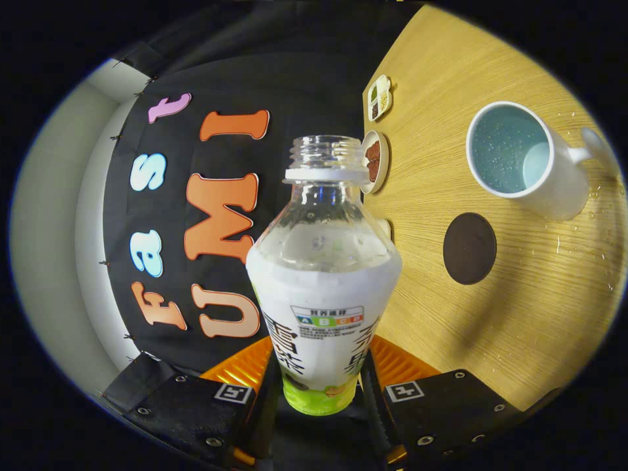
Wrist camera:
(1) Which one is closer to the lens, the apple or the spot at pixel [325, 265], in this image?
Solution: This image doesn't seem to have an apple in it.
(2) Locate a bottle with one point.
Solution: [323, 275]
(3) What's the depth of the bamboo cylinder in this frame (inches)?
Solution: This photo doesn't show any bamboo cylinder.
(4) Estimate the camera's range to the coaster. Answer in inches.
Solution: Approximately 9.0 inches.
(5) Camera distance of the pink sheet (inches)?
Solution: I'd need a view that shows the pink sheet, and this one doesn't.
